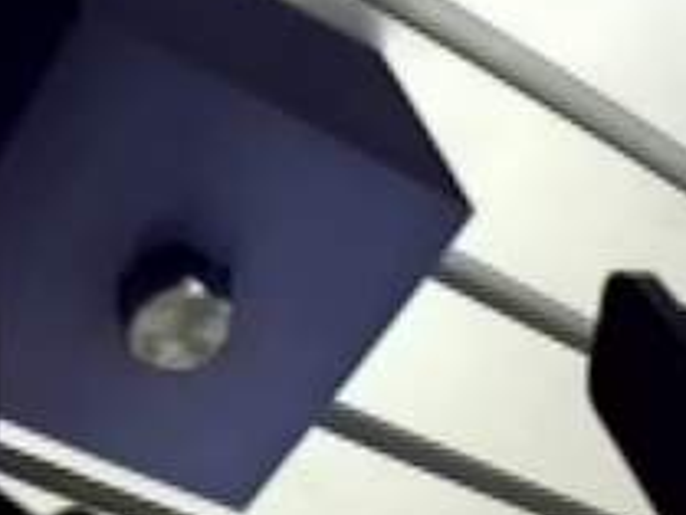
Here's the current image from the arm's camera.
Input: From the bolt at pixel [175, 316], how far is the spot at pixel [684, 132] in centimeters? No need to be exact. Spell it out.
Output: fifteen centimetres
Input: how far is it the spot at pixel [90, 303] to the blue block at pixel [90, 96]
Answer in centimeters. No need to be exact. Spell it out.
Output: four centimetres
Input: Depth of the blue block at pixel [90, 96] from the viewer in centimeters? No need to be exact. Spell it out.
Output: nineteen centimetres
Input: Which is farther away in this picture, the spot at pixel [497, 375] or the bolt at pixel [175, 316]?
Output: the spot at pixel [497, 375]
